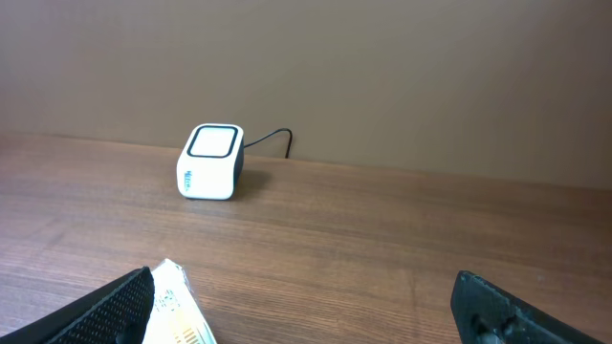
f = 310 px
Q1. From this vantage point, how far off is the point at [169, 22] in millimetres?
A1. 568 millimetres

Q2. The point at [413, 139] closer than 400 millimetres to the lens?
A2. no

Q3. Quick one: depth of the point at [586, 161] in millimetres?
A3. 560 millimetres

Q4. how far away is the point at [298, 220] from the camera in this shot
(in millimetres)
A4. 448 millimetres

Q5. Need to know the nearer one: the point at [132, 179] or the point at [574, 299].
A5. the point at [574, 299]

